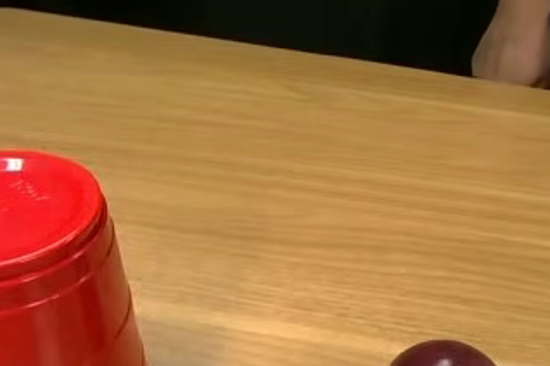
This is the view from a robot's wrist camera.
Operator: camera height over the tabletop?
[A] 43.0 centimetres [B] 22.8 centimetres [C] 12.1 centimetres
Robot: [B]
